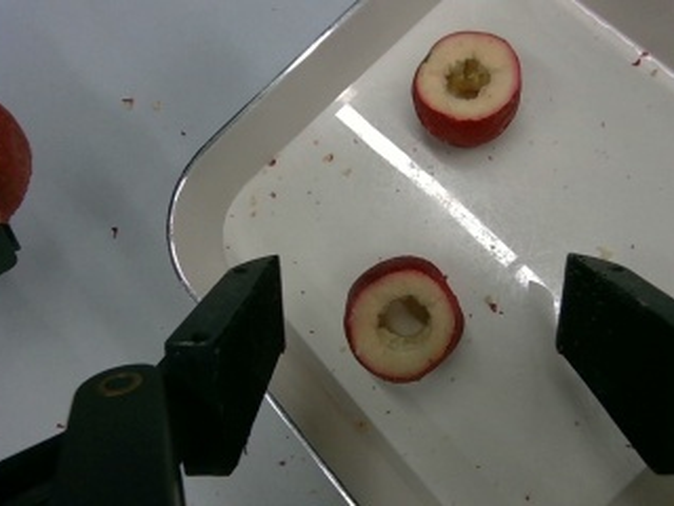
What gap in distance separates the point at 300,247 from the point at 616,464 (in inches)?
4.05

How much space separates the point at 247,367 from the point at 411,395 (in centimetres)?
6.1

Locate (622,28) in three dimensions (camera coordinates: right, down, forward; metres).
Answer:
(0.083, -0.066, 0.125)

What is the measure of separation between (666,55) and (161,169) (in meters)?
0.160

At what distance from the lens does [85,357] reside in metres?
0.156

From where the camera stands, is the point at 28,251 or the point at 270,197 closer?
the point at 270,197

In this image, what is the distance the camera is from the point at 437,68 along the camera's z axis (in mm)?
120

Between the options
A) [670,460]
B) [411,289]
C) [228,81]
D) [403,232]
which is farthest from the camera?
[228,81]

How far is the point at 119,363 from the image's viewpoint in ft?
0.501

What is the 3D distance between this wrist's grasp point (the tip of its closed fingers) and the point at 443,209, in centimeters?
2.9

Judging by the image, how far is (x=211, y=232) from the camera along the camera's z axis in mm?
146

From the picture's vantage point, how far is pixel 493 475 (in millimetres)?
115

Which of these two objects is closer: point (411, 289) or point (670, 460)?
point (670, 460)

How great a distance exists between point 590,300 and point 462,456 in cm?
6.1

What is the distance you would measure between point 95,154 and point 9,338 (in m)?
0.069

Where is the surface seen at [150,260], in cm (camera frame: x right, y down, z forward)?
(-6.1, 0.2, 15.7)

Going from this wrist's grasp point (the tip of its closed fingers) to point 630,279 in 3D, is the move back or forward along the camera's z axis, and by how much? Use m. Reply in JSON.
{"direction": "back", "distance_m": 0.036}

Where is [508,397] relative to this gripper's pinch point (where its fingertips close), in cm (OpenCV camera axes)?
(2.6, 3.2, 0.6)

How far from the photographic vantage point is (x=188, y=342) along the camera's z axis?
2.60 inches

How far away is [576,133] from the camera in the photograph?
12.5cm

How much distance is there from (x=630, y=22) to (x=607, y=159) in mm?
41

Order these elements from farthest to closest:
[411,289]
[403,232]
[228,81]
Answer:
[228,81] → [403,232] → [411,289]

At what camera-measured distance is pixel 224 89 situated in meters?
0.161

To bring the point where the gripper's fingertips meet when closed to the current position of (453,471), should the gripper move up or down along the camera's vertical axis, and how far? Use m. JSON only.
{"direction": "down", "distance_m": 0.051}

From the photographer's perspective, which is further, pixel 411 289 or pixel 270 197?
pixel 270 197

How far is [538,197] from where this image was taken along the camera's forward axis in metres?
0.124

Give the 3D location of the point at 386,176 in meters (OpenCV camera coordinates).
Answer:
(0.015, -0.023, 0.137)
